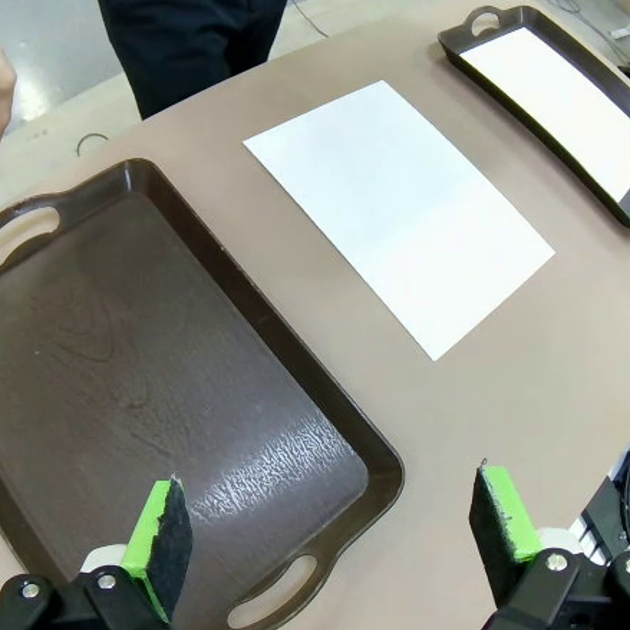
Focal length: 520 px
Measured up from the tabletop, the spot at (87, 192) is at 0.8 in.
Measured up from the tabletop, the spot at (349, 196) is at 0.0 in.
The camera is 16.6 in above the tabletop.
